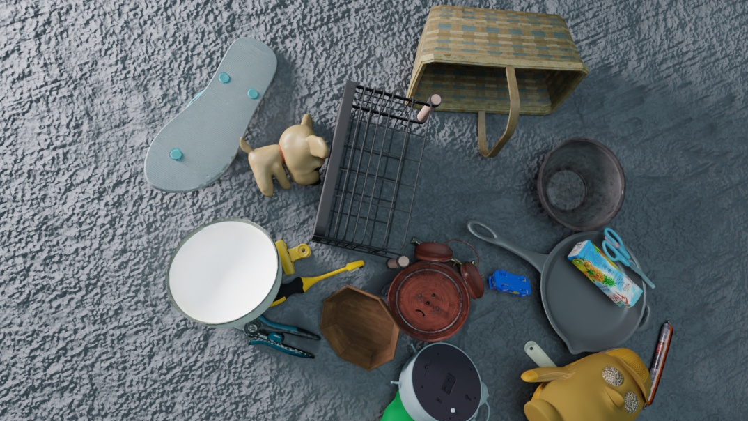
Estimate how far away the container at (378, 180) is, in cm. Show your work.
Opposite edges: (389, 92), (358, 250)
True size across the view: about 22.6 cm
Apparent size = sqrt((389 - 358)^2 + (250 - 92)^2) = 161 px
Focal length: about 640 px
Depth = focal length * true size / apparent size = 640 * 22.6 / 161 = 89.8 cm
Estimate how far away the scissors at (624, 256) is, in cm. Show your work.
Opposite edges: (607, 227), (651, 288)
True size across the view: about 12.2 cm
Apparent size = sqrt((651 - 607)^2 + (288 - 227)^2) = 75 px
Depth = focal length * true size / apparent size = 640 * 12.2 / 75 = 104.1 cm
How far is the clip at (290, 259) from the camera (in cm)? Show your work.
Opposite edges: (277, 251), (311, 251)
True size across the view: about 4.9 cm
Apparent size = 311 - 277 = 34 px
Depth = focal length * true size / apparent size = 640 * 4.9 / 34 = 92.2 cm
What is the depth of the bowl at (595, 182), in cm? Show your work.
Opposite edges: (580, 138), (580, 231)
True size across the view: about 14.8 cm
Apparent size = 231 - 138 = 93 px
Depth = focal length * true size / apparent size = 640 * 14.8 / 93 = 101.8 cm
